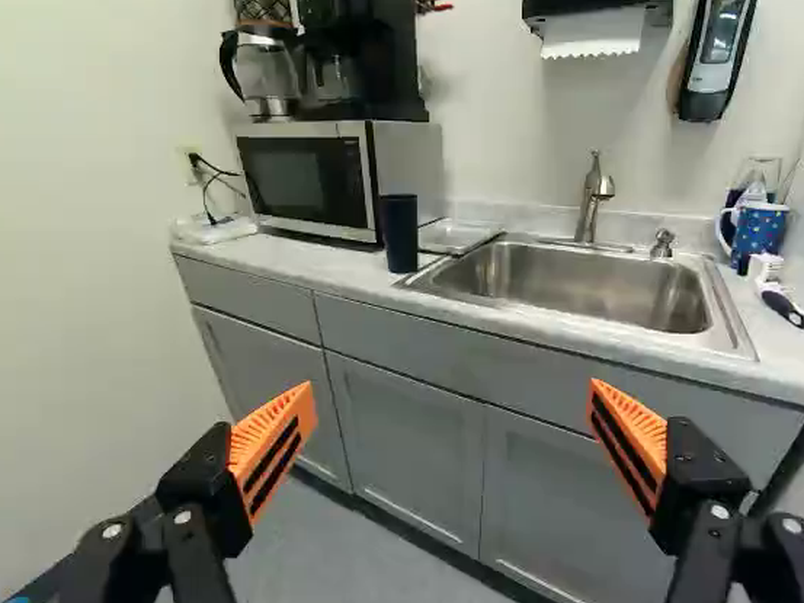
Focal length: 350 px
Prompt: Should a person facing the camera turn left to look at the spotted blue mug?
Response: Yes.

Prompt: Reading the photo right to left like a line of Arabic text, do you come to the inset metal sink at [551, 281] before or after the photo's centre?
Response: Before.

